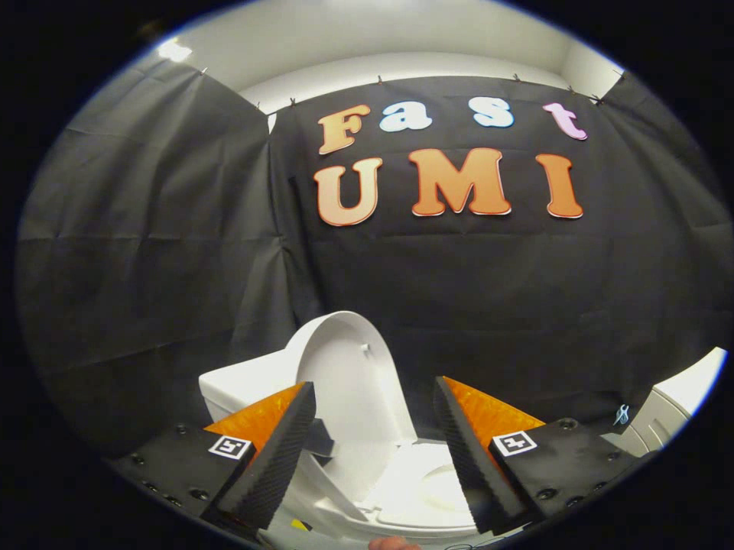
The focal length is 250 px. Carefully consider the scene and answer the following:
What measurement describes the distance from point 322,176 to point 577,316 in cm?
144.5

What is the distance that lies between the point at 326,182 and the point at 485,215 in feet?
2.533

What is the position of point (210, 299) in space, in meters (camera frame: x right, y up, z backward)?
(-0.661, -0.112, -0.883)

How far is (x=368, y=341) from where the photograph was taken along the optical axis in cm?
52.7

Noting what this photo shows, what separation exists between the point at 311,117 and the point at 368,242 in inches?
37.94

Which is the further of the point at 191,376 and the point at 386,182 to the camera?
the point at 386,182

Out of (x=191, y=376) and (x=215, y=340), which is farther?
(x=215, y=340)

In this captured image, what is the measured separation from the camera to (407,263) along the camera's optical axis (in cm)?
104.3

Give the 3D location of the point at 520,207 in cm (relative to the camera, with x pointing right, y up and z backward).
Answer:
(62.8, 32.5, -83.6)

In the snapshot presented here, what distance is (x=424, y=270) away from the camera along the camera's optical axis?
101.9 cm

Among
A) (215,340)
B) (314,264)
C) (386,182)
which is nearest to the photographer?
(215,340)

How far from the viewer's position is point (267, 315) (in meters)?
1.117

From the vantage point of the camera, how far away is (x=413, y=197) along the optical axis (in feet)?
3.280

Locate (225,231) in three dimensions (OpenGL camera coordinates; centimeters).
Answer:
(-64.0, 22.9, -96.2)

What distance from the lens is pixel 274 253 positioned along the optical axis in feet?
3.908

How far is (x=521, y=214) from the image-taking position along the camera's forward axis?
2.749 feet

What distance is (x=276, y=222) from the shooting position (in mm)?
1222

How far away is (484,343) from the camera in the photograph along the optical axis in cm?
94.5

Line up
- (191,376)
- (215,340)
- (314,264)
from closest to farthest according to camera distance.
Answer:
(191,376) < (215,340) < (314,264)

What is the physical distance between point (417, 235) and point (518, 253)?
0.434m

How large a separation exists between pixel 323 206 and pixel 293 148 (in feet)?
1.595

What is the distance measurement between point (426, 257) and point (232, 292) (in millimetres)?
867

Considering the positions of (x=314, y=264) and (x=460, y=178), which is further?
(x=314, y=264)
